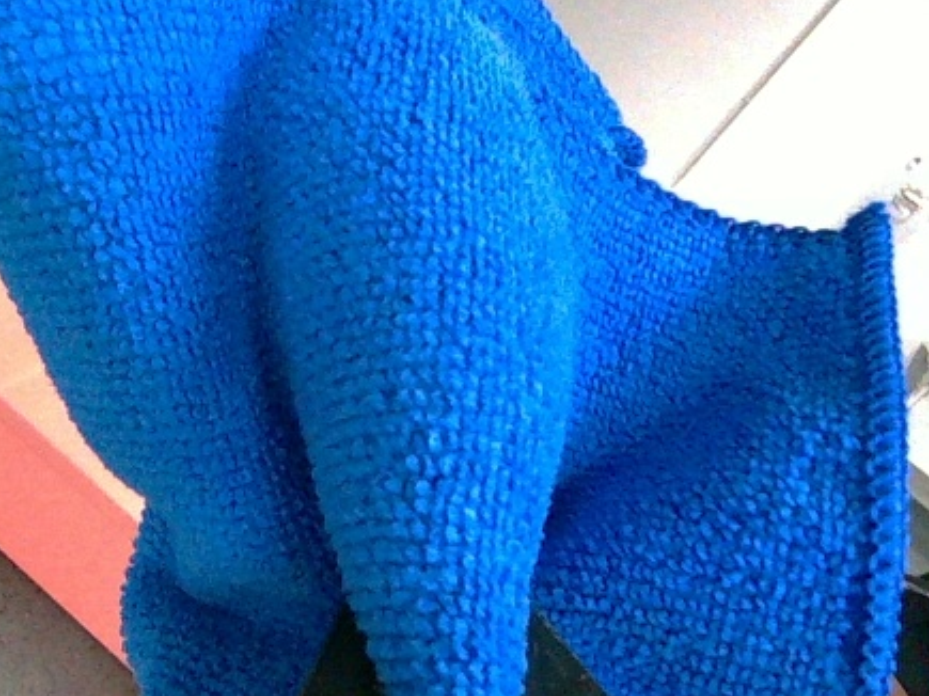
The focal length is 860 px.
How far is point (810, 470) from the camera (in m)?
0.100
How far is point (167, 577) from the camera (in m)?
0.106
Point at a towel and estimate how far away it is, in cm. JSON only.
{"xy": [404, 346], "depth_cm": 7.6}
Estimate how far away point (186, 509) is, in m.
0.093
